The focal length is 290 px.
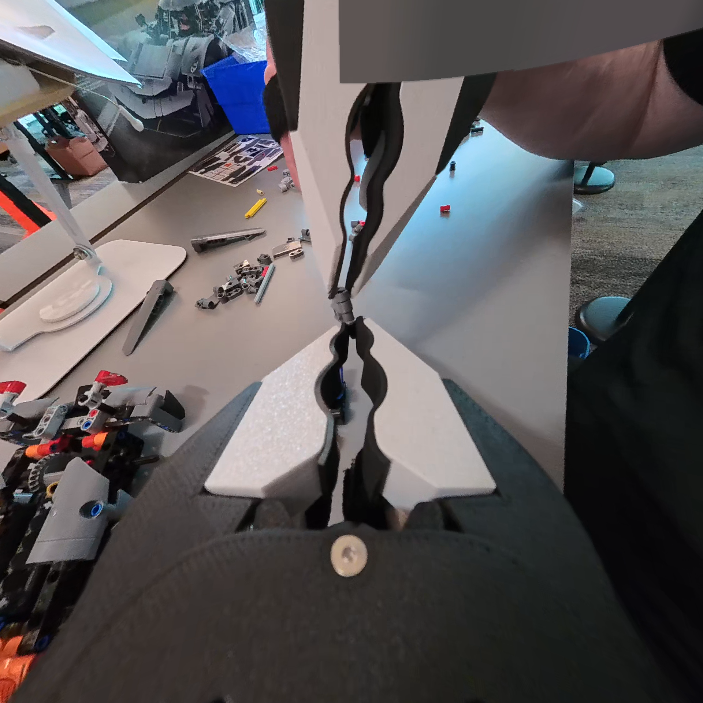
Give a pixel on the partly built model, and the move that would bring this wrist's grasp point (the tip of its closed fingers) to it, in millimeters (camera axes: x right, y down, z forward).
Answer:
[76,437], offset (-189, 75, 51)

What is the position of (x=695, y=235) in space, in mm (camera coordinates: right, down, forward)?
(214, -72, 184)

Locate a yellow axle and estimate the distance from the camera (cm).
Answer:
(255, 208), 38.6 cm

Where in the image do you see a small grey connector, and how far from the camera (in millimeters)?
(342,306), 145 millimeters

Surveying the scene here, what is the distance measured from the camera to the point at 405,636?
0.134 feet

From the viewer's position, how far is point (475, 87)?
11.6 cm

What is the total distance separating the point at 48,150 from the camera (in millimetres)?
3079

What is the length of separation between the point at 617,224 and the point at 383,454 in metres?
1.818

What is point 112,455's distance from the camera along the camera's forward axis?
182 mm

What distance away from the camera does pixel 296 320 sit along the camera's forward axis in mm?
257

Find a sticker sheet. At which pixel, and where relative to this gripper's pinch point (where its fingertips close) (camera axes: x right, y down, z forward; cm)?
(240, 159), offset (-19.4, -31.8, 36.1)

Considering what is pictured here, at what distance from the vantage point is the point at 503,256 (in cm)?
25.7

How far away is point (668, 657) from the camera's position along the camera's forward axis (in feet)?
0.464

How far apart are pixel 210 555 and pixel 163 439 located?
7.71 inches

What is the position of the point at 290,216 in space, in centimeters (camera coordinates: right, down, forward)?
(-7.6, -16.7, 36.6)

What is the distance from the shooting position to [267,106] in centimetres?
13.5

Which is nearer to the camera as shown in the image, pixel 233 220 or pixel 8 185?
pixel 233 220

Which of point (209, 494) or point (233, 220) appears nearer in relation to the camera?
point (209, 494)

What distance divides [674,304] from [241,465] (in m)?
0.247

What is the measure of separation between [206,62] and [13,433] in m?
0.688

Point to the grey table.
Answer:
[475,304]

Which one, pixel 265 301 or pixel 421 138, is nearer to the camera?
pixel 421 138
